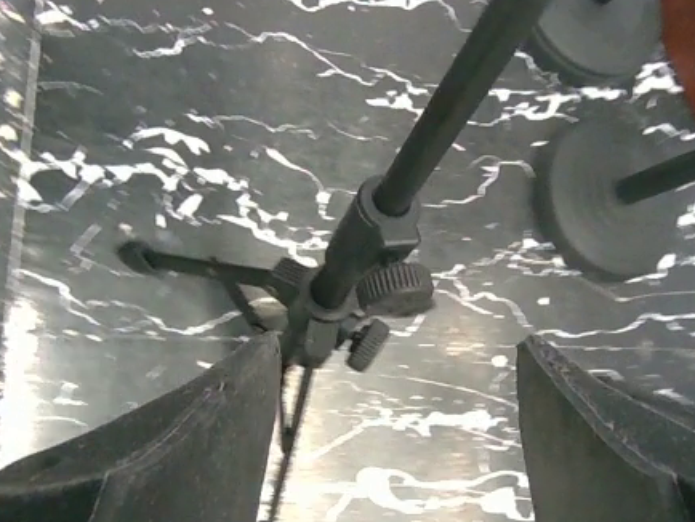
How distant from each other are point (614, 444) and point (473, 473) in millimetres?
291

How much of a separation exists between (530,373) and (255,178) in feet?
0.806

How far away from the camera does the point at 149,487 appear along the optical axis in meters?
0.075

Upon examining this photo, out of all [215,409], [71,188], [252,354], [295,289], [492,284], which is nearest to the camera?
[215,409]

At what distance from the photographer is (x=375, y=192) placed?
0.172m

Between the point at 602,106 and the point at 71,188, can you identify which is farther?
the point at 602,106

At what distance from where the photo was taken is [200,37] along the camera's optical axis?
35.1 cm

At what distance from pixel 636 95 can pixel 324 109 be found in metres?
0.229

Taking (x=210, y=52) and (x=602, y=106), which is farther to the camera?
(x=602, y=106)

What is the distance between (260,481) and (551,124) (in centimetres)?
34.4

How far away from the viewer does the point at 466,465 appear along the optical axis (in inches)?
13.85

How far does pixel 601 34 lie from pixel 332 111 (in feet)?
0.639

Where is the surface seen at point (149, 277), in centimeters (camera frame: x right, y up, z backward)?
(-9.8, -0.8, -32.4)

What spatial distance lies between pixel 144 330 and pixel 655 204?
0.326m

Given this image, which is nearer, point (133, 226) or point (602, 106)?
point (133, 226)

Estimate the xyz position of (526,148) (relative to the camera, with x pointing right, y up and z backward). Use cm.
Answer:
(11.5, 7.3, -39.6)

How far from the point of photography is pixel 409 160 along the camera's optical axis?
15.6 cm

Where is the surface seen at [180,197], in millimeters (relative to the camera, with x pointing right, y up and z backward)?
(-86, 33, -334)

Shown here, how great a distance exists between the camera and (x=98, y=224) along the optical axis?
32.2 centimetres

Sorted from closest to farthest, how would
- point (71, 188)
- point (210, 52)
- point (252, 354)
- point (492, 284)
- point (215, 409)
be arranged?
point (215, 409), point (252, 354), point (71, 188), point (210, 52), point (492, 284)

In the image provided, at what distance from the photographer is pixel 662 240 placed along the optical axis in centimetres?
40.4

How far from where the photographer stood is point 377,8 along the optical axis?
0.383 metres

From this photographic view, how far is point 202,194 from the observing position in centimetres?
33.7
